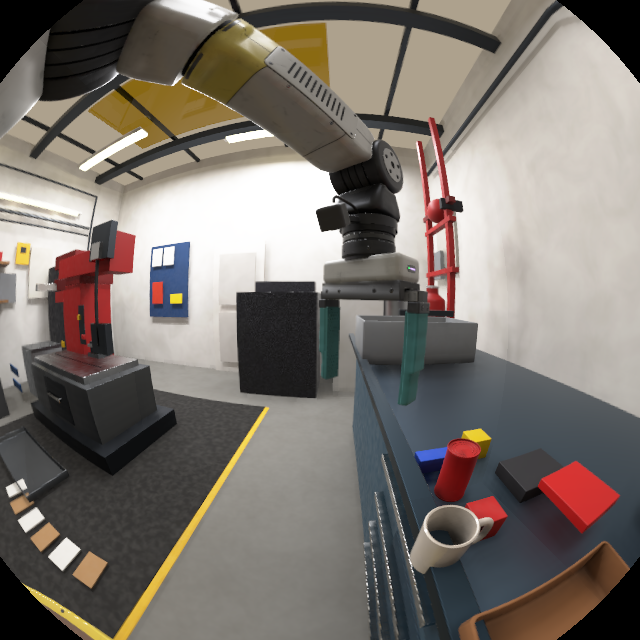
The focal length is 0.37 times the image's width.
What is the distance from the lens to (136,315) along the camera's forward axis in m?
3.914

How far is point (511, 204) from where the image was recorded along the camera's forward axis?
1480 millimetres

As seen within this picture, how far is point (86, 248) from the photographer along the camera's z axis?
9.940ft

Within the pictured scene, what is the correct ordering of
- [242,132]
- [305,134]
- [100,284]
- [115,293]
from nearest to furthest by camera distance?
[305,134] < [100,284] < [242,132] < [115,293]

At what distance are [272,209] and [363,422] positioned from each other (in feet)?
11.298

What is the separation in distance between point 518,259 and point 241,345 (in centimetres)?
311.3

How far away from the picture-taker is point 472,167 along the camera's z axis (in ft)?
6.467

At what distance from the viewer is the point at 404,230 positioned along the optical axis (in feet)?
11.377

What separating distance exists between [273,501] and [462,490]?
1.333 meters

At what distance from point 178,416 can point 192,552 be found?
1649 mm

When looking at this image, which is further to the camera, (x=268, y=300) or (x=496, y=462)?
(x=268, y=300)

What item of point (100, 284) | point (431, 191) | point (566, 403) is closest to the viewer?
point (566, 403)

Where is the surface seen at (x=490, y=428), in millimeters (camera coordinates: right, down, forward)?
(451, 287, 477)

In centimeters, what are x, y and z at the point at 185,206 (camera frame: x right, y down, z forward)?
(-252.0, -212.6, 365.5)

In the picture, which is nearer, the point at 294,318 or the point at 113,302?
the point at 294,318

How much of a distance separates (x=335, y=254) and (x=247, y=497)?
10.757 ft

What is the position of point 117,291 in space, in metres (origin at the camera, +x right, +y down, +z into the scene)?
(-4.433, -0.624, 3.911)

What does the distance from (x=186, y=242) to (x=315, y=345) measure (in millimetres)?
2971

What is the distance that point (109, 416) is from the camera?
121.3cm

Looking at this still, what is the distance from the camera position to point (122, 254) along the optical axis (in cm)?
155.6

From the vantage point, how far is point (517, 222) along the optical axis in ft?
4.761

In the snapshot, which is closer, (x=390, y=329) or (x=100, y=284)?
(x=390, y=329)

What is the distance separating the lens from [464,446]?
11.79 inches
